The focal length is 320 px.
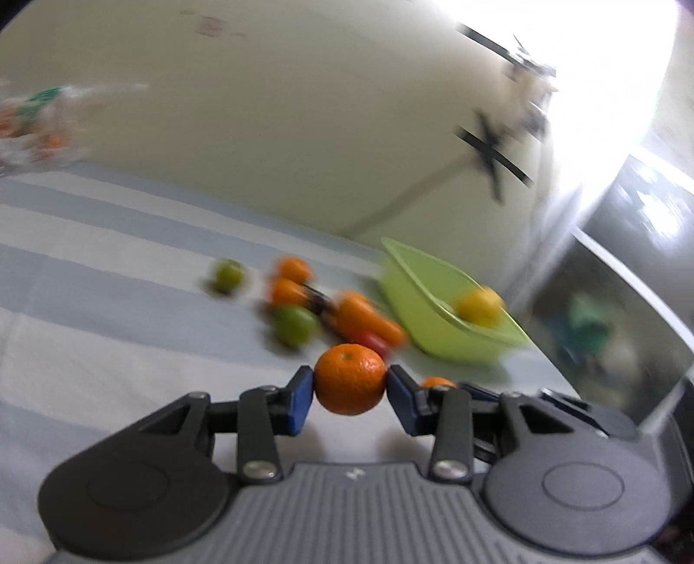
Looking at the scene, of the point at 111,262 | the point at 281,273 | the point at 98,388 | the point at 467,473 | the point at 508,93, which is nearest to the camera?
the point at 467,473

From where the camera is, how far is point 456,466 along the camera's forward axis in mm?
60

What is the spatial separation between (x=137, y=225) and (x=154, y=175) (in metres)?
0.15

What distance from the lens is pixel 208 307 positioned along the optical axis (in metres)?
0.21

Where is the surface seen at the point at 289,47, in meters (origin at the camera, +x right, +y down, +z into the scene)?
(-0.081, -0.312, 0.306)

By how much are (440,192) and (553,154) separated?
321 mm

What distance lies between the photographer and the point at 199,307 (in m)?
0.20

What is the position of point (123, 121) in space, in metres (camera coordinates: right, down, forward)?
(-0.286, -0.219, 0.277)

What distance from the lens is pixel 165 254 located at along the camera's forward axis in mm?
226

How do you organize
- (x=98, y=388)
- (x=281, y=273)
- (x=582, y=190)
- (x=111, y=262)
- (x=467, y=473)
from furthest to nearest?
(x=582, y=190)
(x=281, y=273)
(x=111, y=262)
(x=98, y=388)
(x=467, y=473)

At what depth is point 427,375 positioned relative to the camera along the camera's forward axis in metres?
0.28

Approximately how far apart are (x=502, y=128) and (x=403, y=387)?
55.9cm

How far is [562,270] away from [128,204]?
0.82 metres

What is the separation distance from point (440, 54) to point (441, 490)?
52.3 cm

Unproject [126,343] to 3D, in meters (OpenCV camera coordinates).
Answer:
(-0.126, 0.024, 0.145)

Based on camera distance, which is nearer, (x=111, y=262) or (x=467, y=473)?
(x=467, y=473)

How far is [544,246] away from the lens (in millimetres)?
677

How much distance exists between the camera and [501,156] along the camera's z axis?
1.707ft

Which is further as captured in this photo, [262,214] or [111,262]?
[262,214]

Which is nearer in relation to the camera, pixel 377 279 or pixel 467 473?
pixel 467 473

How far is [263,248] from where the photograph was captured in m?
0.33

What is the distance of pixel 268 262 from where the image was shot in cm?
30.6
